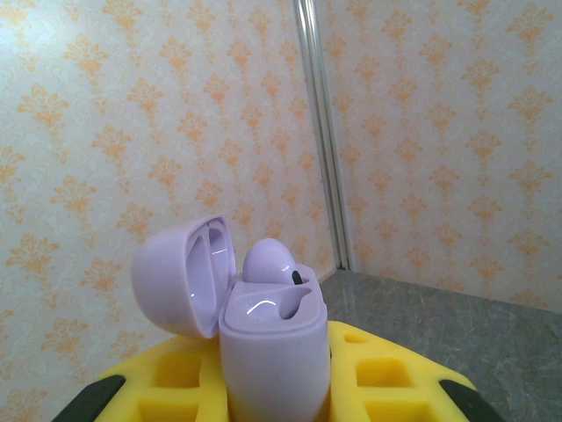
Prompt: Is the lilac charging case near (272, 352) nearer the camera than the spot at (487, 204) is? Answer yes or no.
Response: yes

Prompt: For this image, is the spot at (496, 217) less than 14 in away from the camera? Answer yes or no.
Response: no

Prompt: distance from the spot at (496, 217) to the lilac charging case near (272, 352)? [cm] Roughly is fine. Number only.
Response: 73

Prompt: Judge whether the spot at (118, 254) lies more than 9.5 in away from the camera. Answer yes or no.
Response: yes

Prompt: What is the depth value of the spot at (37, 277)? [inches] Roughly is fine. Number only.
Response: 18

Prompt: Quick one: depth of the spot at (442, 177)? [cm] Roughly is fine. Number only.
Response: 70

